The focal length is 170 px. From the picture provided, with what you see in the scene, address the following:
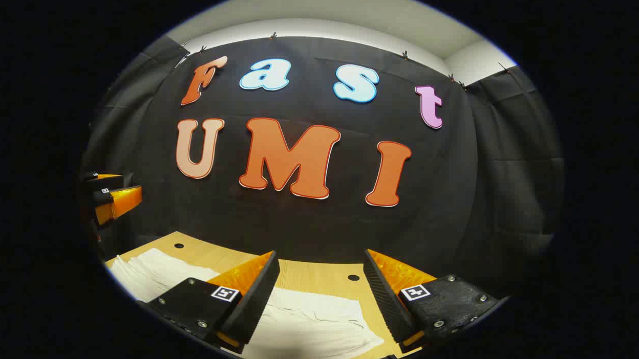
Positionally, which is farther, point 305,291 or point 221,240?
point 221,240

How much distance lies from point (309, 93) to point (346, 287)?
0.89 m

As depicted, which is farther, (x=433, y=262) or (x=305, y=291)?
(x=433, y=262)

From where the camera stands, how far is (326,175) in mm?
644

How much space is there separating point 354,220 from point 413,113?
64.8 centimetres

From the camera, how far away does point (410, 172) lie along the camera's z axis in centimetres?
69.1

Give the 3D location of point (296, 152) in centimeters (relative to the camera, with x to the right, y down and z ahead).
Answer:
(-8.6, -11.8, 61.0)

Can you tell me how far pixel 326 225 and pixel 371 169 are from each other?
1.109ft

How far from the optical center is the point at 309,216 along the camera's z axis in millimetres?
676

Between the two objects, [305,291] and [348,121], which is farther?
[348,121]

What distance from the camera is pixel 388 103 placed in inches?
24.44

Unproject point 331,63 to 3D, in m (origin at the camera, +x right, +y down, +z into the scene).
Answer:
(0.052, -0.590, 0.560)

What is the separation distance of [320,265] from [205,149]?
2.611 ft

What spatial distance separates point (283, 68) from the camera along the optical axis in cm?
54.1

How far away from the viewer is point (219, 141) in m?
0.57

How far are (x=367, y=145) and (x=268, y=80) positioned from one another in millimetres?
529

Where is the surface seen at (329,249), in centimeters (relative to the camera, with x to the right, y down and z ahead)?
(5.1, 38.0, 72.1)

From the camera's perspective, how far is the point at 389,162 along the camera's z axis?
2.186 ft

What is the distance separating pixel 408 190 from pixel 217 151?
888 mm

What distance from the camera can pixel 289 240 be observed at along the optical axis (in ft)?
2.26

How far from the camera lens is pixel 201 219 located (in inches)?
24.18
